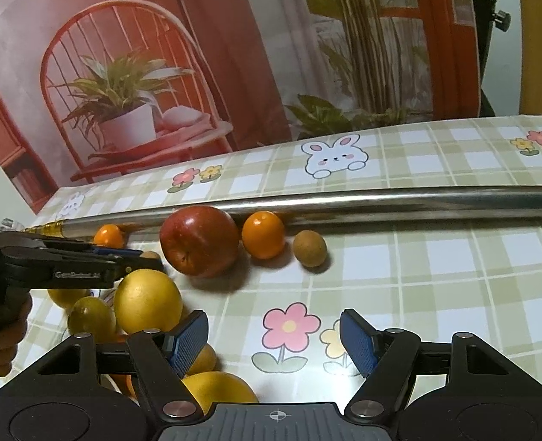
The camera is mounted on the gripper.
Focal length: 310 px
the point at (144,177) distance to camera ... 48.5 cm.
the point at (144,177) → the point at (394,211) length ... 39.4 cm.
the point at (131,273) depth from viewpoint ... 23.3 cm.
